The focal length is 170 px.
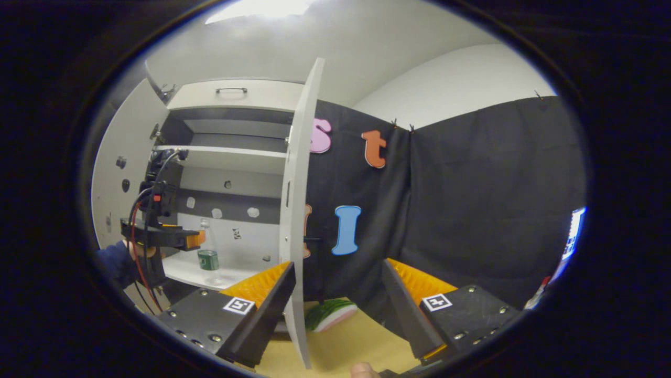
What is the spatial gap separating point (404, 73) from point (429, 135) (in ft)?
4.374

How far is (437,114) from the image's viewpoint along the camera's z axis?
1060mm

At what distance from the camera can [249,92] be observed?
1.286ft

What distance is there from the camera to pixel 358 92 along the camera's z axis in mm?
2040

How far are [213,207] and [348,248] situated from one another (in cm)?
70.1

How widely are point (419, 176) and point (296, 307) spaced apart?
1050 mm

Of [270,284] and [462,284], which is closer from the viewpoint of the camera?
[270,284]

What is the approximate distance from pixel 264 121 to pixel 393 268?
1.900 feet

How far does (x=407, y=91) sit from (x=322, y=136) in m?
1.353

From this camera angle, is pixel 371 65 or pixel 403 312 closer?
pixel 403 312

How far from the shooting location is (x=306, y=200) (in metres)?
0.797

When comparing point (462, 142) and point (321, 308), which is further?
point (462, 142)

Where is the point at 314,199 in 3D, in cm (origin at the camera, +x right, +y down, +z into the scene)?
(-10.5, 3.7, 81.3)

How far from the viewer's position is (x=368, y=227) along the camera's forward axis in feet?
3.040

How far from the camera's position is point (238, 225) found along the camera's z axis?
1.952ft

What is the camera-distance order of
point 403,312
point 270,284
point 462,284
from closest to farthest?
point 403,312 < point 270,284 < point 462,284

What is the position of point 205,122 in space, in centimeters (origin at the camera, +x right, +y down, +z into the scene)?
(-49.1, -29.7, 44.0)

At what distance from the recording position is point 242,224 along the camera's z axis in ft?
1.980

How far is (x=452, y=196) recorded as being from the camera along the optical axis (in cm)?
76.2

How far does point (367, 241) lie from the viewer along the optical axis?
0.910 meters

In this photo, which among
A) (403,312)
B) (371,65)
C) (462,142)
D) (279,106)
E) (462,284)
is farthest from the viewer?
(371,65)

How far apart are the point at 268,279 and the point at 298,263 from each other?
66 mm

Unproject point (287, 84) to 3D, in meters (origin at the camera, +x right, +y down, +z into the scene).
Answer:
(-0.165, -0.413, 0.445)
